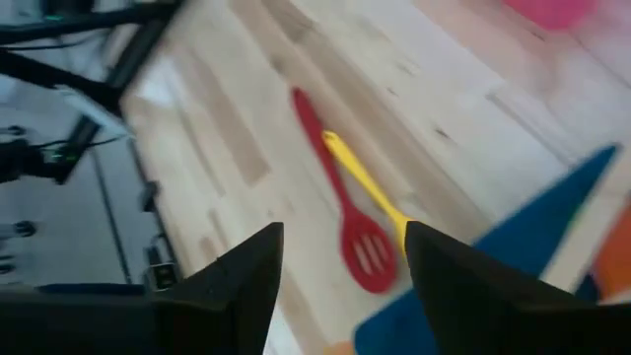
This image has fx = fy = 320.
How far off is the surface at column 115, row 31 from whoever took this picture (metres)? Round it. Answer in JSON.
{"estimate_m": 0.70}
Estimate how far from the lens the surface at column 245, row 136 is. (in metres) Round it. Answer in JSON.
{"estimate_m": 0.47}
Check: the surface at column 382, row 37 nearer than 0.2 m to camera? Answer in JSON.
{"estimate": false}
